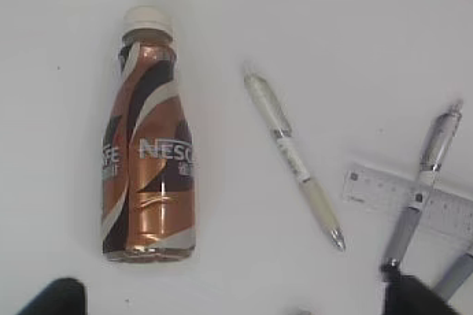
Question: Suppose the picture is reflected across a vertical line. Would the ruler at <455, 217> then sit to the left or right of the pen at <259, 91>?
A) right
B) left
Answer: B)

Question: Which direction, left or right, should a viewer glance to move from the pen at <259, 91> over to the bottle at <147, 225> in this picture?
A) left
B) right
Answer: A)

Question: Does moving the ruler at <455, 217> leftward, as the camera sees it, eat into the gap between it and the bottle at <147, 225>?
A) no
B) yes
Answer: B)

